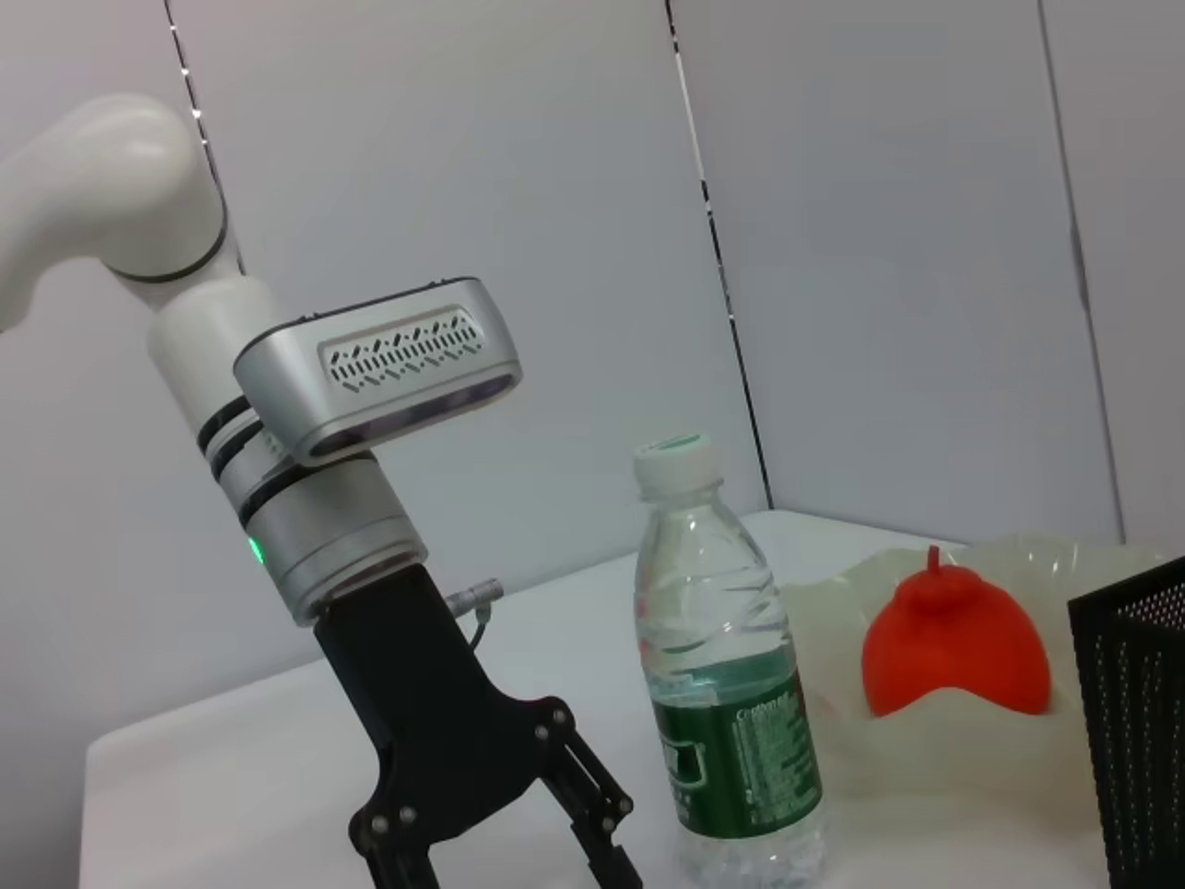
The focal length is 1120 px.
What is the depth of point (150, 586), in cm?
84.7
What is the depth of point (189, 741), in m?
0.761
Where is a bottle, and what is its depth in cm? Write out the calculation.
Position in the image: (713, 630)
Endpoints: (647, 680), (792, 651)
Size in the image = sqrt((792 - 647)**2 + (680 - 651)**2) = 148 px
True size ~ 5.6 cm
Distance = focal length * true size / size in the image = 1120 * 5.6 / 148 = 42.4 cm
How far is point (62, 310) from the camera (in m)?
0.813
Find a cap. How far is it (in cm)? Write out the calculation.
Position in the image: (680, 463)
Endpoints: (635, 475), (715, 457)
Size in the image = sqrt((715 - 635)**2 + (475 - 457)**2) = 82 px
True size ~ 3.1 cm
Distance = focal length * true size / size in the image = 1120 * 3.1 / 82 = 42.3 cm
